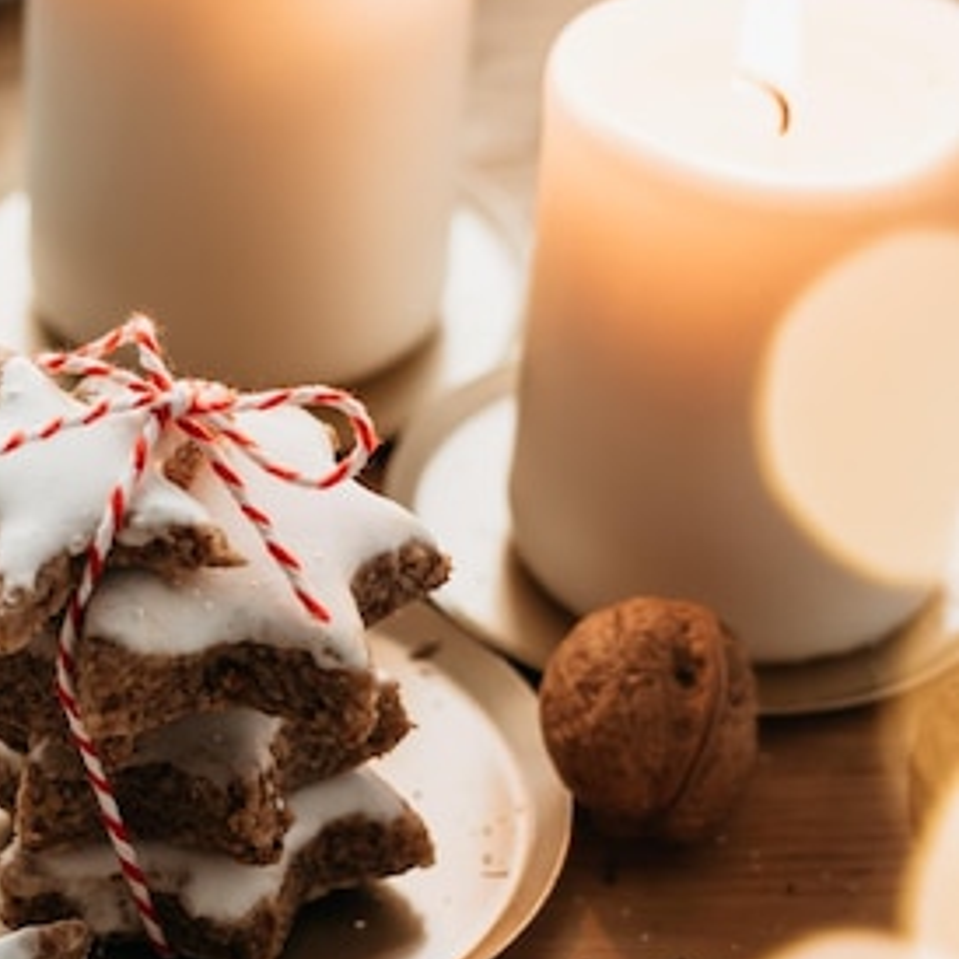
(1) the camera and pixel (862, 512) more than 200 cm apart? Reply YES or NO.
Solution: NO.
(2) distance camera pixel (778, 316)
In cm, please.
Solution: 61.5 cm.
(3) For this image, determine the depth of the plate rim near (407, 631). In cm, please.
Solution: 64.7 cm.
